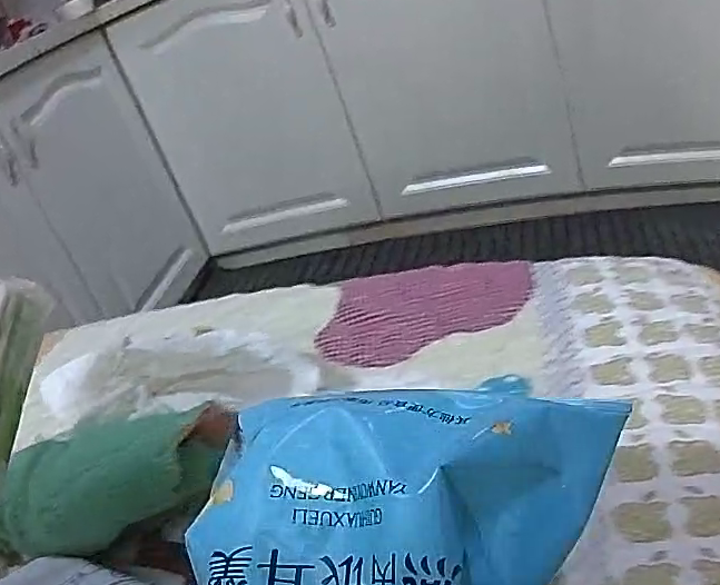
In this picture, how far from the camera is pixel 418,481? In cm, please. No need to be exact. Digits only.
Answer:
10
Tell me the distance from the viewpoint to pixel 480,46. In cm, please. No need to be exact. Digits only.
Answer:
137
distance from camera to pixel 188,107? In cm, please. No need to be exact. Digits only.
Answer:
154
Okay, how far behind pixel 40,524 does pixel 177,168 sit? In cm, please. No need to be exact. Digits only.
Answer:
138
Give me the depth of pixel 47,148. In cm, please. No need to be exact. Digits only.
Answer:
121
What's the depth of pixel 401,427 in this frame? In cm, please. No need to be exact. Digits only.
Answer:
11
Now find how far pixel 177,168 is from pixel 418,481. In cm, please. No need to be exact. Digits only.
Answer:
163
